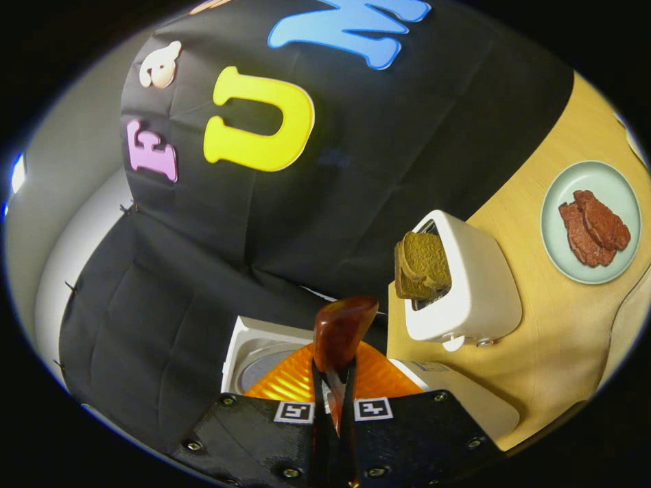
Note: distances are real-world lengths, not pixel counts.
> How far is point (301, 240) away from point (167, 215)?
54.4 cm
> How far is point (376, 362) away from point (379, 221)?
50.8 cm
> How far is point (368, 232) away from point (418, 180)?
21.2 cm
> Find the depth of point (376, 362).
9.9 cm
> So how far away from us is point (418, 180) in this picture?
47.2 cm
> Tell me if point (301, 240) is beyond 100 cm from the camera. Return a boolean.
false
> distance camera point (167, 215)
68.2 cm
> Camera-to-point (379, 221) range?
57.3 cm
